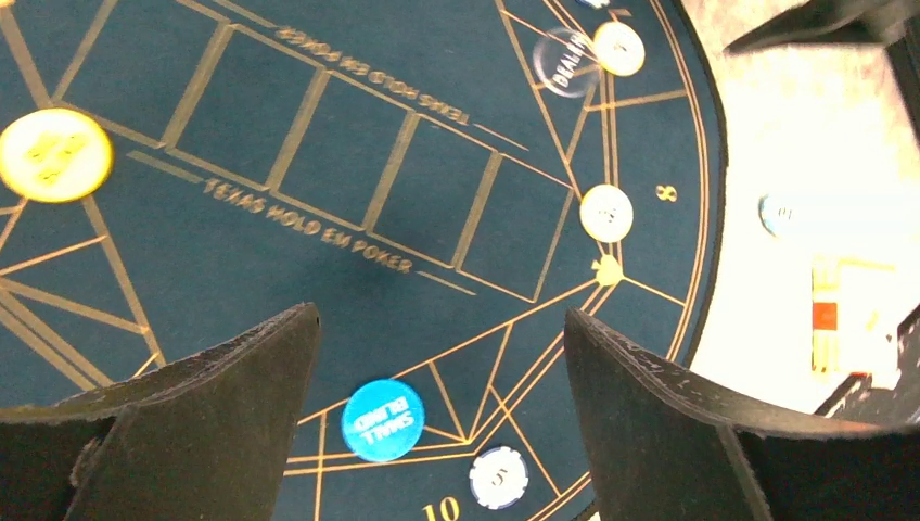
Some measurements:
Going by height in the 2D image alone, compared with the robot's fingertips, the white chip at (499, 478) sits lower.
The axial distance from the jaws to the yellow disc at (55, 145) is 13.0 centimeters.
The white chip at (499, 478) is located 20.5 centimeters from the end effector's fingertips.
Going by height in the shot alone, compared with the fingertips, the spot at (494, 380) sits lower.
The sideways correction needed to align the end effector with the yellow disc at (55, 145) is 21.9 centimeters to the left.
